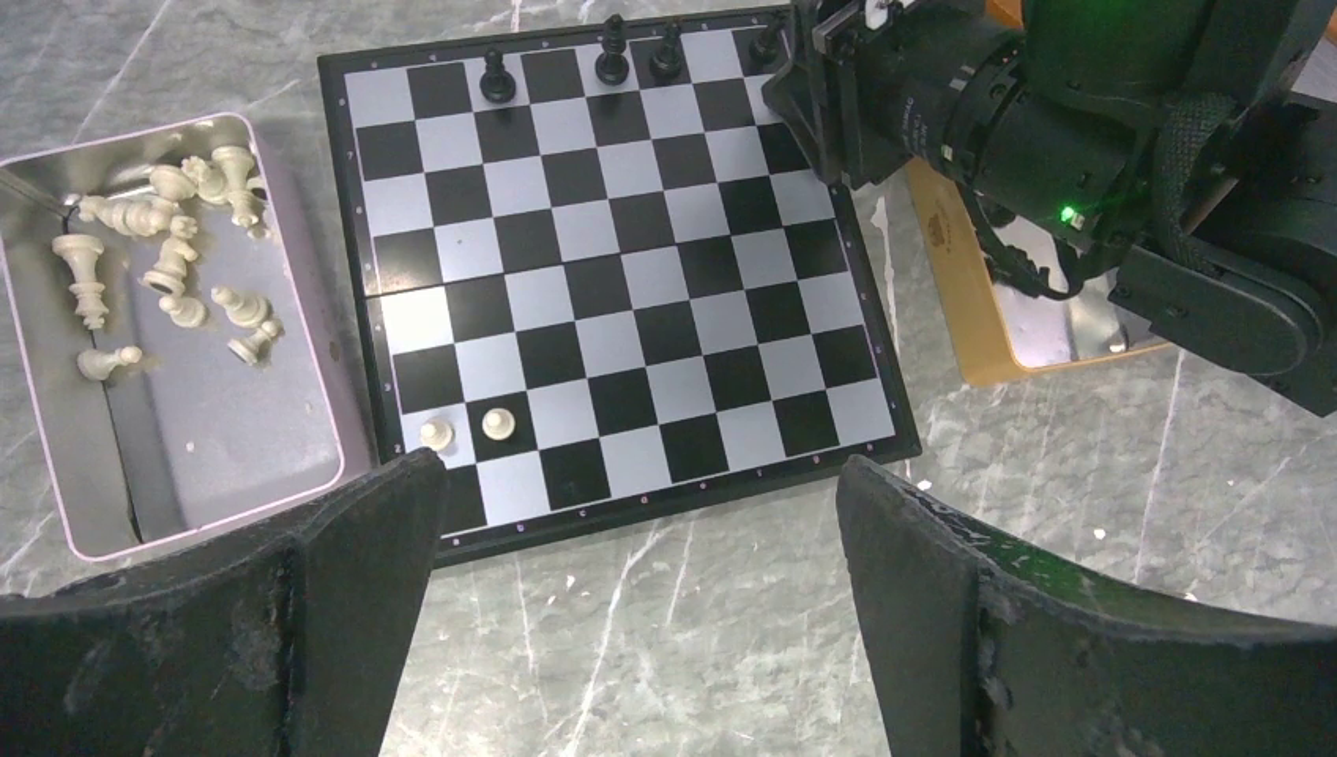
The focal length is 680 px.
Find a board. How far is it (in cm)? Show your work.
Pixel: (615, 287)
Endpoints: (360, 316), (851, 206)
Apparent size = √((851 - 360)² + (316 - 206)²) = 503 px
True size ≈ 27.8 cm
Distance from the camera = focal length × true size / apparent size = 680 × 27.8 / 503 = 37.6 cm
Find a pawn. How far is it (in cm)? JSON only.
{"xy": [95, 361], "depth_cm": 32.9}
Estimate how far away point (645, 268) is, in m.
0.374
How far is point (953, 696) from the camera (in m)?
0.089
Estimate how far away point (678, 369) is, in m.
0.366
